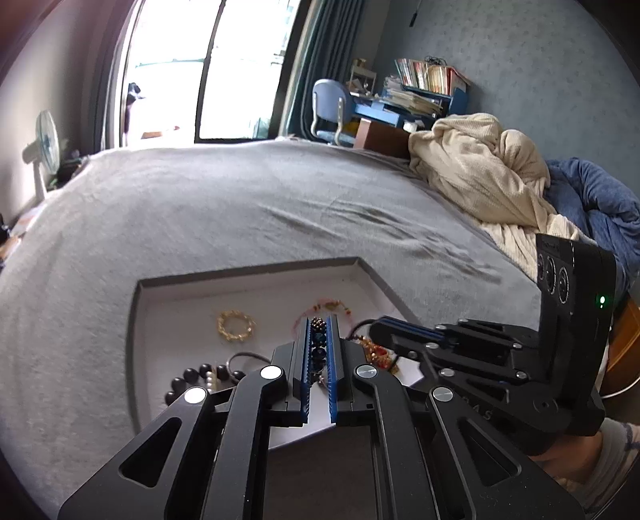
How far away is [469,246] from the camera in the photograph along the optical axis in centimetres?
62.6

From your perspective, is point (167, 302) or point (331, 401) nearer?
point (331, 401)

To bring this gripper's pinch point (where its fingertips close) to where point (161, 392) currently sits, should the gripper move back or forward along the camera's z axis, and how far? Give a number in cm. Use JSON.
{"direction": "forward", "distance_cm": 2.9}

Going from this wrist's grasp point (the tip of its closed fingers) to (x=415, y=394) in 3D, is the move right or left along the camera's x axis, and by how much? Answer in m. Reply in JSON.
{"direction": "right", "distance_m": 0.033}

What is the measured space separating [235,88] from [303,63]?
2.425ft

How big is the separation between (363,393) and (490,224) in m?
1.024

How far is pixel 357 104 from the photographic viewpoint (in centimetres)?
163.0

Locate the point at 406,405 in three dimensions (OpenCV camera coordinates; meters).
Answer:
(0.026, 0.042, 0.062)

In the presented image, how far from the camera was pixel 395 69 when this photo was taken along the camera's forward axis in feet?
5.444

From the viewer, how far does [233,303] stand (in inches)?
10.48

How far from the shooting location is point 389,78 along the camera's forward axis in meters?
1.559

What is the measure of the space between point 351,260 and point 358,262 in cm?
1.1

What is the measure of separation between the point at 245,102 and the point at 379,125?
5.654ft

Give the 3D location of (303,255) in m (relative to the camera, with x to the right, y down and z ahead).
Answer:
(-0.026, -0.014, 0.385)

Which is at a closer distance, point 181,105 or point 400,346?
point 400,346

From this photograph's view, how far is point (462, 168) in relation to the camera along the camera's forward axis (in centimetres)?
84.5

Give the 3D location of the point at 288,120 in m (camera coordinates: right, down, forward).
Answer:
(-0.303, -1.368, 2.053)

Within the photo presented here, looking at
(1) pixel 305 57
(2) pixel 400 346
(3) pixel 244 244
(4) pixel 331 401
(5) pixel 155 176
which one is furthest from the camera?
(1) pixel 305 57

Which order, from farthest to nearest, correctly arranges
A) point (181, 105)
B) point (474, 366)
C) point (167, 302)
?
point (181, 105)
point (167, 302)
point (474, 366)

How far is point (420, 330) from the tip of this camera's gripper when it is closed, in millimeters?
75

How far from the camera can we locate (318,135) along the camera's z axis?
145.9 centimetres

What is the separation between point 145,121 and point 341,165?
8.053ft

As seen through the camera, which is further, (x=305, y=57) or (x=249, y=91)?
(x=249, y=91)

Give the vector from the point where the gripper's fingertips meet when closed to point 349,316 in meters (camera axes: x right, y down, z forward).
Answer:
(0.036, 0.030, 0.167)

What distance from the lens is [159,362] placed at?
18.1cm

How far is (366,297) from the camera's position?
331mm

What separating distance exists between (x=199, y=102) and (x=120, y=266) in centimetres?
240.8
